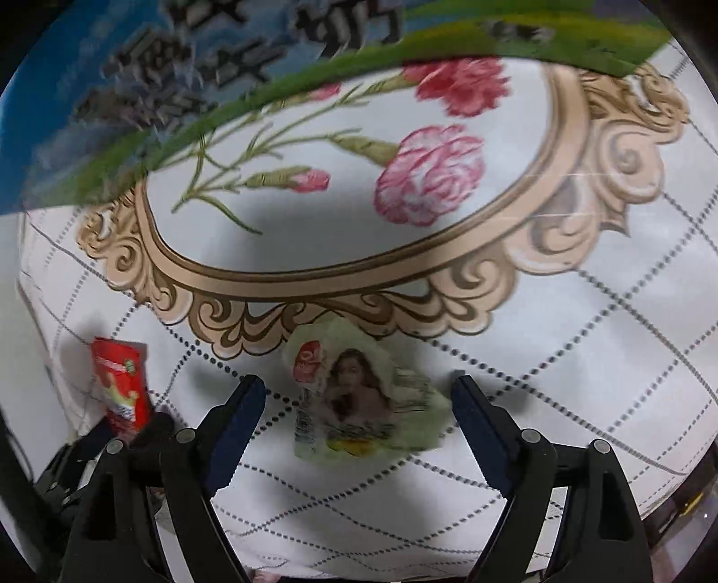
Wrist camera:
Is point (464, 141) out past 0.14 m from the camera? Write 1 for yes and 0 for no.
0

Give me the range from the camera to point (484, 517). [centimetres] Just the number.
10.8

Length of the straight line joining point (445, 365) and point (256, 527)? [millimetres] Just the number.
178

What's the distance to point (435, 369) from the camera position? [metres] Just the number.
0.112

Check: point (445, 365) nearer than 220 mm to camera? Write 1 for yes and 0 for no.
1

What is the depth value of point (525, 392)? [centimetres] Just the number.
10.0

